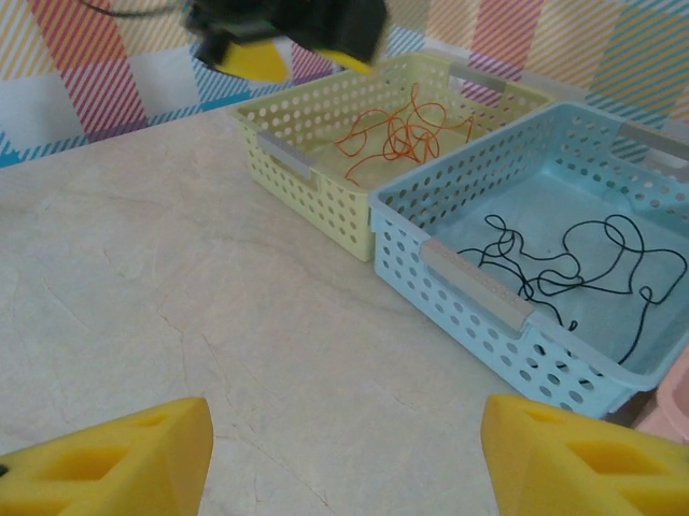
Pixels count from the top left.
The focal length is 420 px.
Operator: Report fingertip-to-pink basket seen at (663, 418) range.
Robot: Estimated at 18.6 cm.
Operator: whats the distance gripper tips -> the yellow basket seen at (293, 126)
Robot: roughly 44.4 cm
